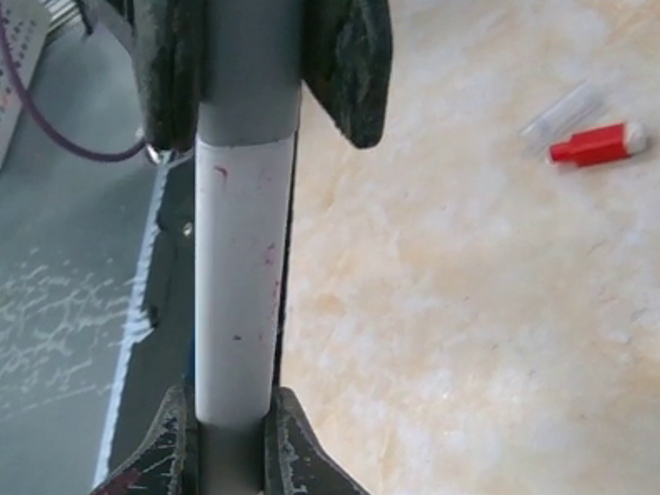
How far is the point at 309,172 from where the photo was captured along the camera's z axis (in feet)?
1.53

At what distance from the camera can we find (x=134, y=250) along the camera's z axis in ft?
1.72

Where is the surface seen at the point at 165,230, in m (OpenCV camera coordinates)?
(-0.119, -0.012, 0.513)

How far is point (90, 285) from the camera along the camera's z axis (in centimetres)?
53.3

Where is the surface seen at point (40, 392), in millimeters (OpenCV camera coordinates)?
(-209, 104, 496)

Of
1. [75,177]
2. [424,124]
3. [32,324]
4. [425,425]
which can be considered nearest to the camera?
[425,425]

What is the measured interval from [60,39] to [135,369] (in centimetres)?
57.8

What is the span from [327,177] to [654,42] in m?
0.19

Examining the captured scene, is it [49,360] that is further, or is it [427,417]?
[49,360]

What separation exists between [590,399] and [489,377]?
0.04 m

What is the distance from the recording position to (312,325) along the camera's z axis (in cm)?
39.3

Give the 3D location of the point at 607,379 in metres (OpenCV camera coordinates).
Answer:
(0.108, 0.052, 0.290)

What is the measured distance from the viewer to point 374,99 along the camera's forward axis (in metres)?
0.08

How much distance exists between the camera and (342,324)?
0.38 metres

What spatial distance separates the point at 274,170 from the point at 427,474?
0.799 ft

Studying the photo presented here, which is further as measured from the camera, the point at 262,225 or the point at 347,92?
the point at 262,225

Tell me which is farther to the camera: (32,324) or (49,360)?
(32,324)

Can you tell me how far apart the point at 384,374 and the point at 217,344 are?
24.8cm

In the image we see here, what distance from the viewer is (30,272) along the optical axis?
0.60 meters

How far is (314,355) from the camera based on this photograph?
38.1 centimetres

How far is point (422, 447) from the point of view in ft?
1.04

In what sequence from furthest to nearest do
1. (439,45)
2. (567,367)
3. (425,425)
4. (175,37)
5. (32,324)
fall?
(32,324), (439,45), (425,425), (567,367), (175,37)

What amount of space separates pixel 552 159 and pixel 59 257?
407mm
